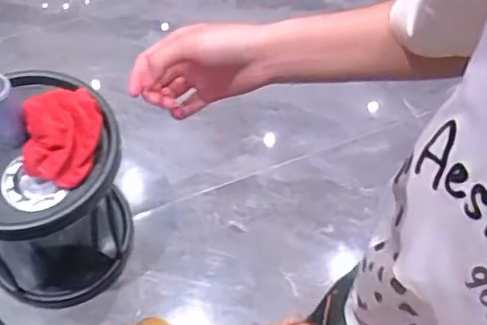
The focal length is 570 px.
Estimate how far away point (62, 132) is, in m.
1.063
